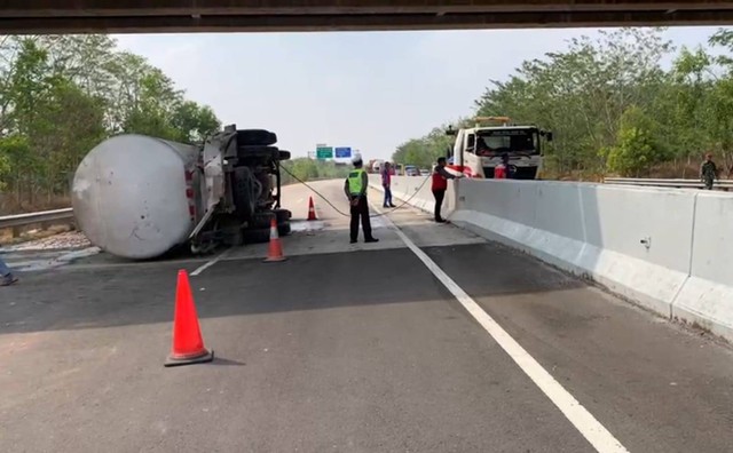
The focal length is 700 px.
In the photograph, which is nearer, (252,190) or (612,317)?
(612,317)

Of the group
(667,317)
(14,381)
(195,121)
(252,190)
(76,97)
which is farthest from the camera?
(195,121)

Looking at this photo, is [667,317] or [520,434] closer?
[520,434]

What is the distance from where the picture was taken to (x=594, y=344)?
610 cm

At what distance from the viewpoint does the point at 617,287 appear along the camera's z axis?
8078mm

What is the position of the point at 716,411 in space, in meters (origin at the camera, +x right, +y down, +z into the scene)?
(2.23, 1.18, 4.45)

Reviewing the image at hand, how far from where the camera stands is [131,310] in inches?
335

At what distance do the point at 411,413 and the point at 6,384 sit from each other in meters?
3.42

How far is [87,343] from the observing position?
689cm

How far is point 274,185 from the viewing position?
1914cm

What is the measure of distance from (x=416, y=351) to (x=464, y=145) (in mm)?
18698

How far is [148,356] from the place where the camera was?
20.7 feet

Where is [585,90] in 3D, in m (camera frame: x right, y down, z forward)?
(15.99, -9.89, 50.84)

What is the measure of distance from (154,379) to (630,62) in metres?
48.6

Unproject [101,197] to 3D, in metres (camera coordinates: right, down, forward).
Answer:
(-4.88, -0.54, 12.83)

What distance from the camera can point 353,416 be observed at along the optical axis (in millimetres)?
4562

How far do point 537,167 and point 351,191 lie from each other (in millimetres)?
10400

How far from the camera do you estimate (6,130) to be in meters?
30.5

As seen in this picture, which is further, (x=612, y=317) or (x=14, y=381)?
(x=612, y=317)

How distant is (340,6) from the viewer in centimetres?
1669

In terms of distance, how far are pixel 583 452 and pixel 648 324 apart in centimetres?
322

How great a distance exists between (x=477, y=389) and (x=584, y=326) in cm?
219

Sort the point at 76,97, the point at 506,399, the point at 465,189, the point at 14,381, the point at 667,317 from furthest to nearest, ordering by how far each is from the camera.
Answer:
the point at 76,97, the point at 465,189, the point at 667,317, the point at 14,381, the point at 506,399
